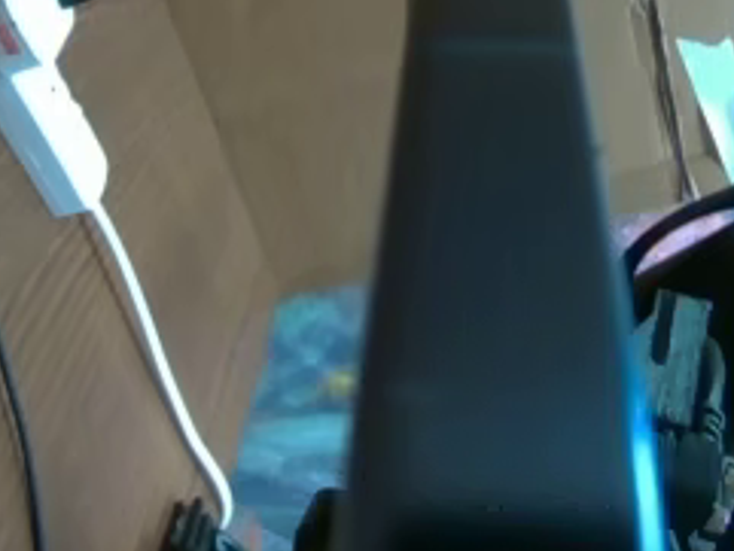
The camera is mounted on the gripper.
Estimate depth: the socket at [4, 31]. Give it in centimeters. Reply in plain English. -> About 52.4 centimeters from the camera.
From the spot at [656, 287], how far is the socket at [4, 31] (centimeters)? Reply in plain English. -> 39.6 centimeters or so.
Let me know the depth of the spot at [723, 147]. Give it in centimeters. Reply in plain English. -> 95.0 centimeters or so.
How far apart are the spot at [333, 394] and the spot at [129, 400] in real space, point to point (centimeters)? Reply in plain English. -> Roughly 47.8 centimeters in a straight line.
